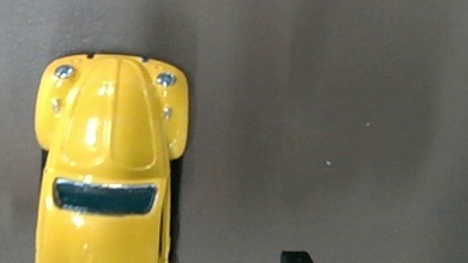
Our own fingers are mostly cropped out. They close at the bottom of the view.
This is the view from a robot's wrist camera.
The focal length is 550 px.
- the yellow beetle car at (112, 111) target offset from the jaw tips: Left: 0.002 m, then up: 0.047 m, then back: 0.008 m.
